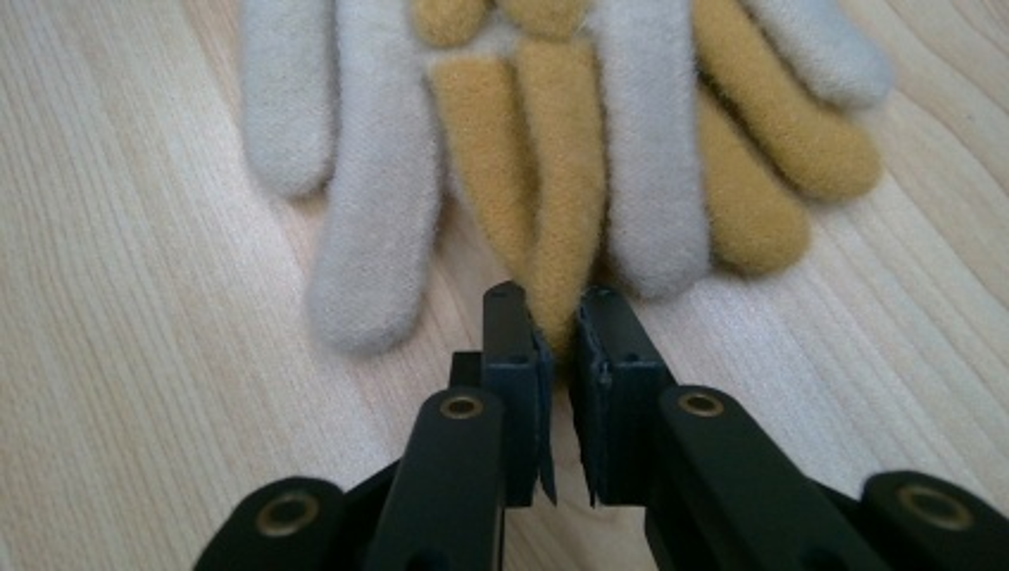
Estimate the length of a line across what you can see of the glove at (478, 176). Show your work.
True size ≈ 9.7 cm
Edges: (260, 176), (698, 176)
Size in the image = 698 - 260 = 438 px
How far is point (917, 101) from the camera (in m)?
0.124
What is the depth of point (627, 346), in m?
0.076
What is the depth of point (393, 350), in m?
0.114
